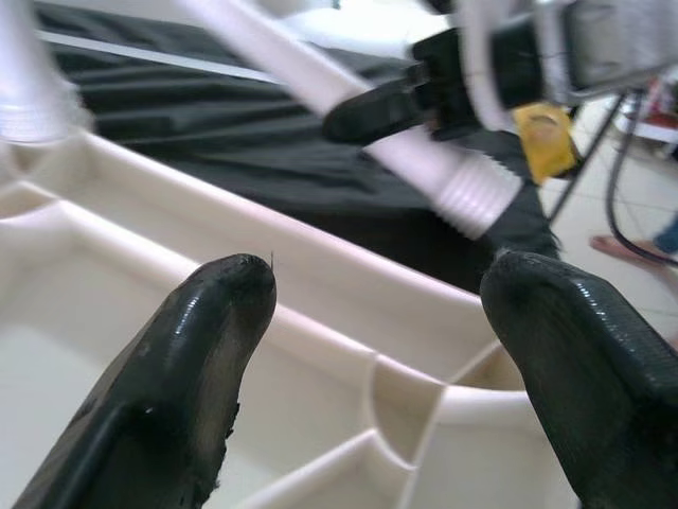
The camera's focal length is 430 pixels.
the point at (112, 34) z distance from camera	44.9 cm
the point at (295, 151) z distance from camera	32.3 cm
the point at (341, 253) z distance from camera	21.2 cm
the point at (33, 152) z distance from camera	23.5 cm
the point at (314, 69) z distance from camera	26.0 cm
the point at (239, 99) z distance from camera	36.9 cm
